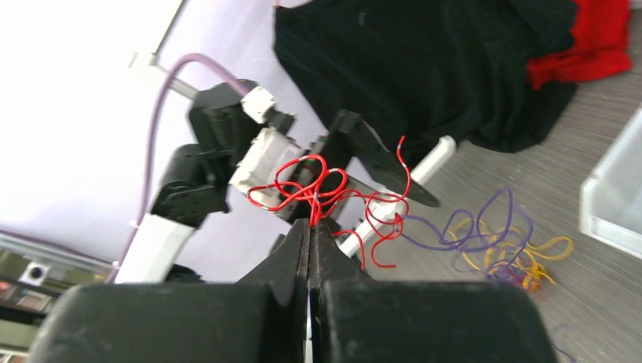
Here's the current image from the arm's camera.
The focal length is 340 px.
Prompt: the depth at the spot at pixel (446, 84)? No need to be exact.
Response: 0.59 m.

Prompt: Does the spot at pixel (103, 157) or the spot at pixel (595, 176) sit farther from the camera?
Response: The spot at pixel (103, 157).

Prompt: Find out if the spot at pixel (530, 76) is farther than 0.31 m from the camera
Reply YES or NO.
Response: YES.

Prompt: Find the depth of the spot at pixel (626, 160). No need to be exact.
Response: 0.38 m.

Prompt: If you measured from the camera, would the spot at pixel (271, 144) or the spot at pixel (344, 112) be closer?
Response: The spot at pixel (271, 144).

Prompt: Can you measure the spot at pixel (595, 176) to the spot at pixel (344, 112)? No need to be exact.
Response: 0.31 m.

Prompt: What is the distance between the spot at pixel (103, 157) and the spot at pixel (446, 84), measured point to point? No need to be exact.
Response: 0.68 m.

